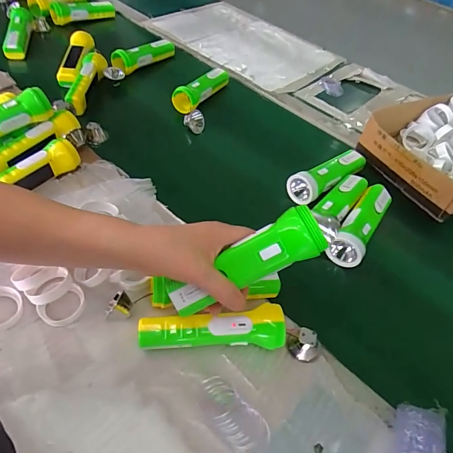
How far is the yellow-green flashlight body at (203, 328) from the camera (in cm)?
41.4
